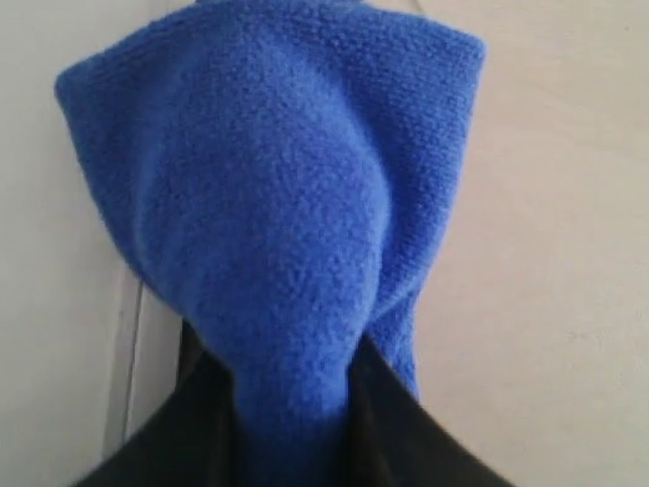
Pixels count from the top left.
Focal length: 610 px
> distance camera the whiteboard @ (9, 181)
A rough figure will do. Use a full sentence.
From where the picture was taken, the whiteboard @ (9, 181) is about 5 inches away.
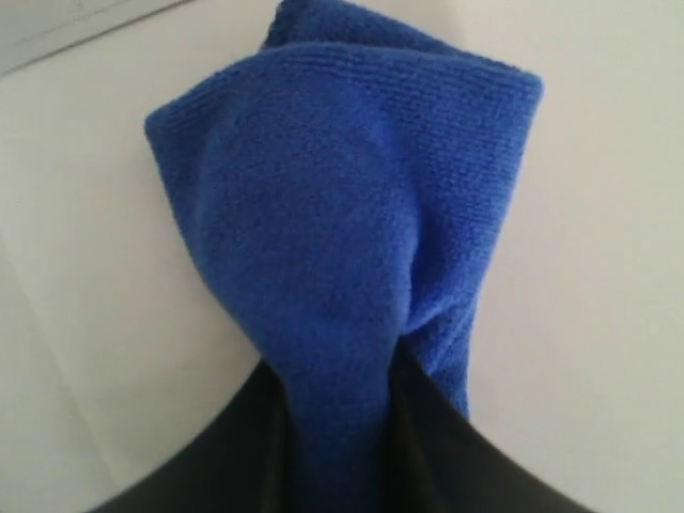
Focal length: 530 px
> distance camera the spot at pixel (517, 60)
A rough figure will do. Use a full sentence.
From where the picture was taken, the spot at pixel (517, 60) is about 6 inches away.
